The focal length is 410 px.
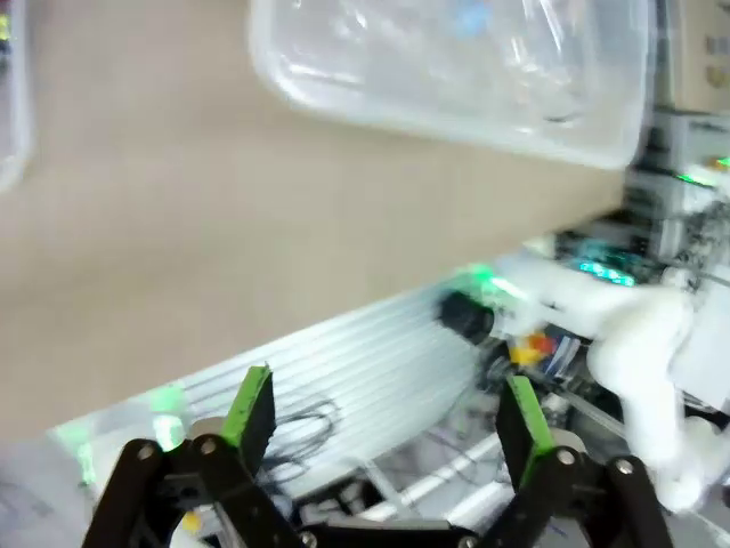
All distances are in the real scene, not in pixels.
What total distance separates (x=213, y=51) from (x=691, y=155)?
194.1 centimetres

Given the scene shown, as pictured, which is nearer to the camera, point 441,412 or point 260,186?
point 260,186

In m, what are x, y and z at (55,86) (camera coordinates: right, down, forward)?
(-0.291, -0.182, 0.278)

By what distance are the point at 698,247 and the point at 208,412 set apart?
2.200 m

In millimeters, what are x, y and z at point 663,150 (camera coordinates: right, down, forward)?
(1264, -551, 1370)

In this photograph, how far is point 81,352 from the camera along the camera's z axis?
37.5 centimetres

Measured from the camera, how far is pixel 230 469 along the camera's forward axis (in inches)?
3.53

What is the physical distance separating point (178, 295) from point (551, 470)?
41.1 centimetres

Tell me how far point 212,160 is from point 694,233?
211.6cm

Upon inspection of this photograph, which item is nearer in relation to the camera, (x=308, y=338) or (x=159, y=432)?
(x=159, y=432)

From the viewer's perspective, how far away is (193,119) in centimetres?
36.0

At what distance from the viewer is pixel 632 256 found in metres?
1.701

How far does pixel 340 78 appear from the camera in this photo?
1.355 feet

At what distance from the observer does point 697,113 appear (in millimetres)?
1313

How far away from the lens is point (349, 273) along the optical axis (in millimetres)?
514

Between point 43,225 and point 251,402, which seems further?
point 43,225

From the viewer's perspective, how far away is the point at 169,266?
1.308 ft
